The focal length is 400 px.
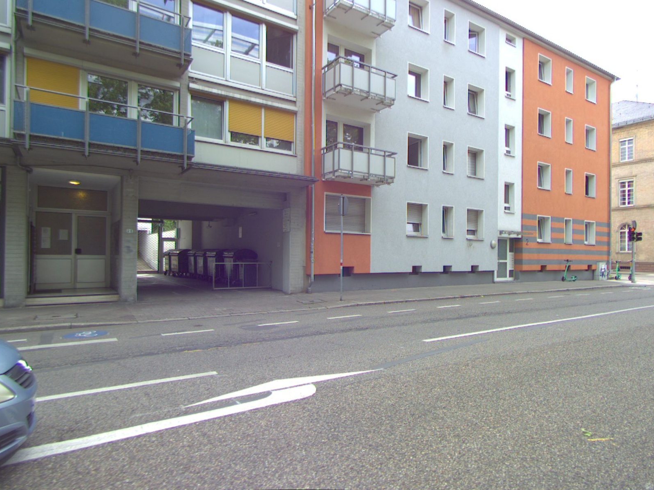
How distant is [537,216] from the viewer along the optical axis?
75.6ft

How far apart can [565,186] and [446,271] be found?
11155mm

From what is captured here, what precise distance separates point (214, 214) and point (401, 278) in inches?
345

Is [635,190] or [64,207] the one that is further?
[635,190]

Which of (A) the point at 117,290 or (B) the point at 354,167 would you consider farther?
(B) the point at 354,167

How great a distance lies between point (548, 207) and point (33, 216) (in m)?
23.6

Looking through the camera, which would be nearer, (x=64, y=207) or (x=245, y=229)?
(x=64, y=207)

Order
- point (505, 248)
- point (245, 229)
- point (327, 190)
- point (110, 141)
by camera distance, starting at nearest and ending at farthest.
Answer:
1. point (110, 141)
2. point (327, 190)
3. point (245, 229)
4. point (505, 248)

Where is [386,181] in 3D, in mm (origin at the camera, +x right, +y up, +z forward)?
(2142, 2242, 14875)

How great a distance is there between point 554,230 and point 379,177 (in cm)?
1395

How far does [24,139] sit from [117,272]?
12.5ft

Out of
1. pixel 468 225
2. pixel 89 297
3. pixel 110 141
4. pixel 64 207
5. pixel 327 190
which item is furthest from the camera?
pixel 468 225

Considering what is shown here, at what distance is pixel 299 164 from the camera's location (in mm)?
13909

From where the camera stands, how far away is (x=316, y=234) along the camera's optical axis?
555 inches

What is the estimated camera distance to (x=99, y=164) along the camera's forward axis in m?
10.4

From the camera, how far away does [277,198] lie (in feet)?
46.1

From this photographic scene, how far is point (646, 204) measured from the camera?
128ft

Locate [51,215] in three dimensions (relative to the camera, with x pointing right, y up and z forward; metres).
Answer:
(-8.38, 0.86, 11.78)

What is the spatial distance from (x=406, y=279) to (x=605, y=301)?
6615 mm

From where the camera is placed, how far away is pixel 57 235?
1186cm

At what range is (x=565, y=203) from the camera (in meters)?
23.8

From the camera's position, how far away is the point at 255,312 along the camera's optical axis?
32.1ft

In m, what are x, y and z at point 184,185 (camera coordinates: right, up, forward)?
(-4.40, 1.76, 12.19)
